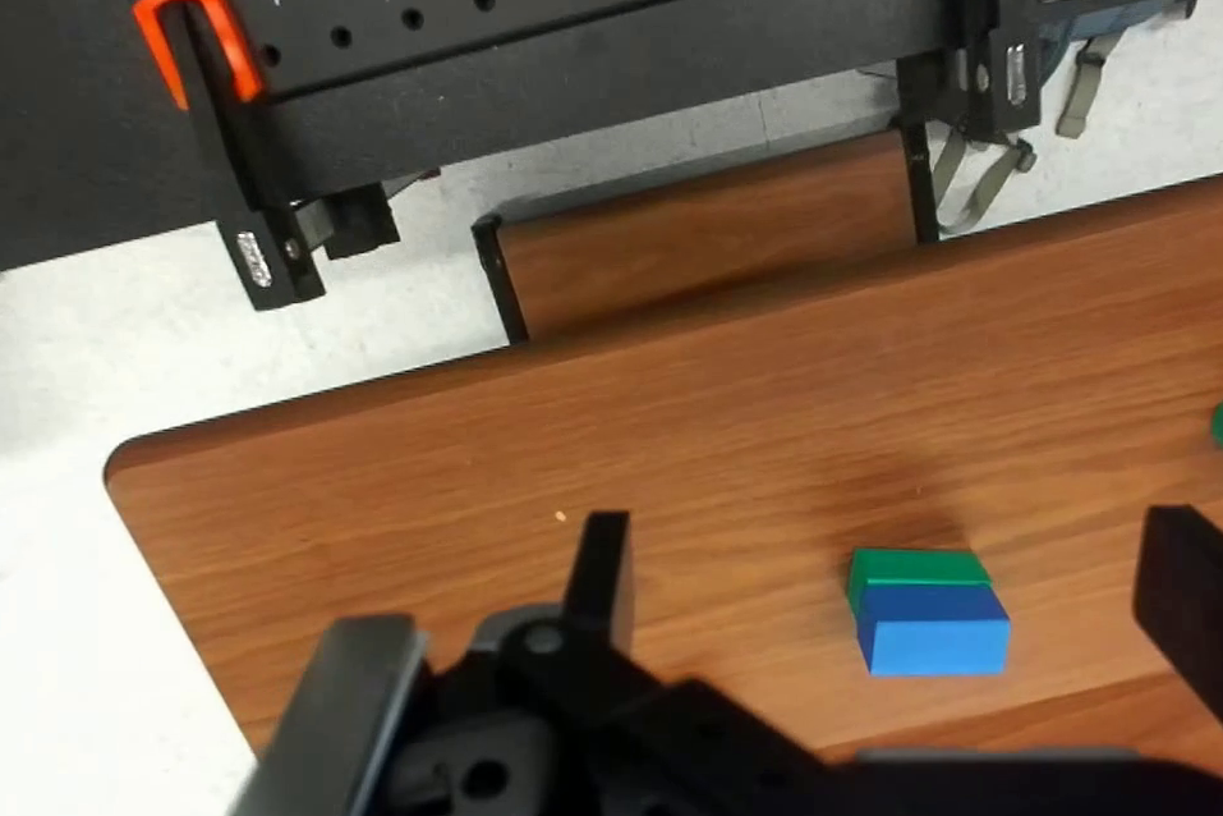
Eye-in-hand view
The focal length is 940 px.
The width of the blue block is 4 cm.
In the real world, the longest dimension of the blue block is about 7 cm.
In camera coordinates, the blue block has a depth of 42 cm.
